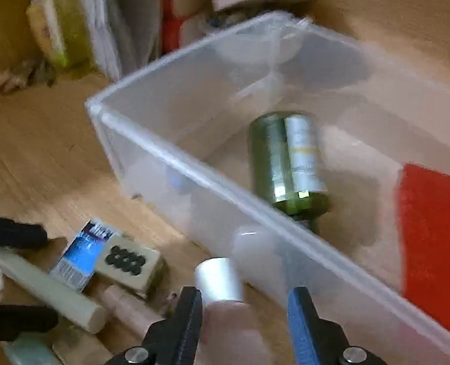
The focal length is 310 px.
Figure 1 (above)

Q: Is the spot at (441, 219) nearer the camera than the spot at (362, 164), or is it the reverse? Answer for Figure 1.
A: spot at (441, 219)
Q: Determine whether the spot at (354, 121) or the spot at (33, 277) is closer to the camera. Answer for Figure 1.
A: spot at (33, 277)
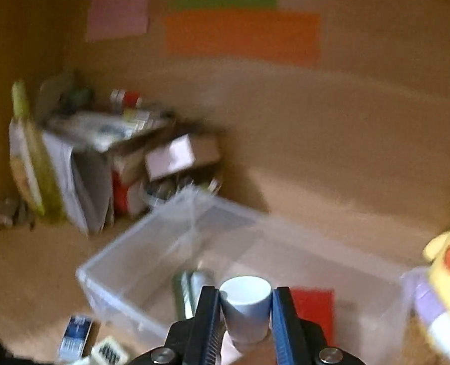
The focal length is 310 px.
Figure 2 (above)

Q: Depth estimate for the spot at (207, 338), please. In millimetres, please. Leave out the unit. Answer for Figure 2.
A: 82
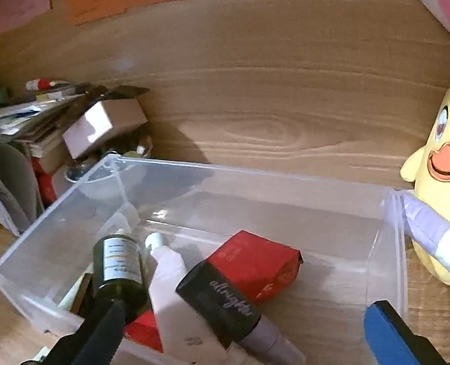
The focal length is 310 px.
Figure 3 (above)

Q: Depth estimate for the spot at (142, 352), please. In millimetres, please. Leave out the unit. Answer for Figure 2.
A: 252
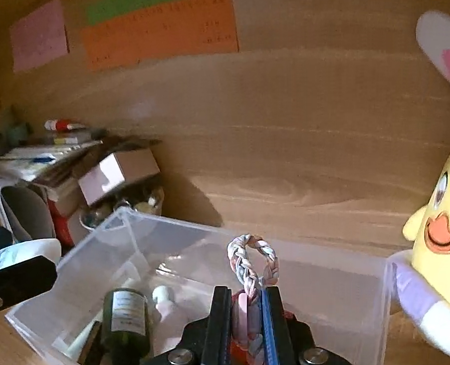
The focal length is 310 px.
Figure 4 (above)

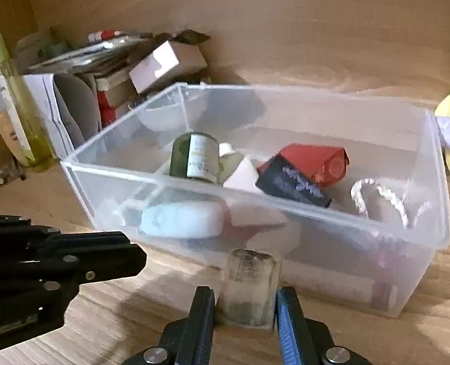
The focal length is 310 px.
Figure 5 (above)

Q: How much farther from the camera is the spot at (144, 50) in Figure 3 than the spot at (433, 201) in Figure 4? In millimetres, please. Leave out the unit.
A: 115
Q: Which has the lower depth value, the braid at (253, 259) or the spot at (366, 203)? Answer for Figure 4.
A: braid at (253, 259)
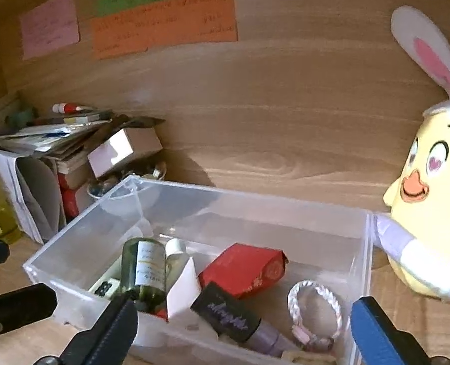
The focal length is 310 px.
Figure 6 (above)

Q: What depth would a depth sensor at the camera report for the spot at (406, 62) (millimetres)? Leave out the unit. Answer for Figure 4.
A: 229
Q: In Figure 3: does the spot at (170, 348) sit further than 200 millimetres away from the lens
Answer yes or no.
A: no
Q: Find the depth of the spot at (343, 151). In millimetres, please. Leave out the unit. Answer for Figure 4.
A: 293
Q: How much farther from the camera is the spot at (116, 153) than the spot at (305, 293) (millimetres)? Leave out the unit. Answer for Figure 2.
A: 110
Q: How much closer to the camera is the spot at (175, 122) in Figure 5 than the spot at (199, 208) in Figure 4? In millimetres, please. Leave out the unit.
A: 62
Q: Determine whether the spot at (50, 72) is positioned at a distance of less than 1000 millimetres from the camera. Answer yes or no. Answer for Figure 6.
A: yes
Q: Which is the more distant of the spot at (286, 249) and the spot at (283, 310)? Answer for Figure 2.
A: spot at (286, 249)
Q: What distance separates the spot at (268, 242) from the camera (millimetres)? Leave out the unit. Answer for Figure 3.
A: 229
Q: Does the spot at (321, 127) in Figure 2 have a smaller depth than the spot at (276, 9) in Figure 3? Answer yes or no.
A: no
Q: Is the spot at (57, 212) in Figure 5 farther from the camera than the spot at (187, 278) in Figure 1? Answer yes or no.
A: yes
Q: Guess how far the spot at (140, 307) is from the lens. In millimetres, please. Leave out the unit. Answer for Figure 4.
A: 226
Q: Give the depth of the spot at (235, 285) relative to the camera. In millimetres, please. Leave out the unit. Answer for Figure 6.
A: 242
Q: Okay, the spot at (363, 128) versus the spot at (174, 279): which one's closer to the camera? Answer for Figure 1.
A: spot at (174, 279)
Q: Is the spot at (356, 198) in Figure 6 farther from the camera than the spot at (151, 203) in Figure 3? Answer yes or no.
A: yes
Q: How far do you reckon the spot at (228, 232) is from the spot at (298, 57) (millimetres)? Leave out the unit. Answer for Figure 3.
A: 183
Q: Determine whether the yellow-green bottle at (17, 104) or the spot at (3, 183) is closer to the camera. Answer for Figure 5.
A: yellow-green bottle at (17, 104)
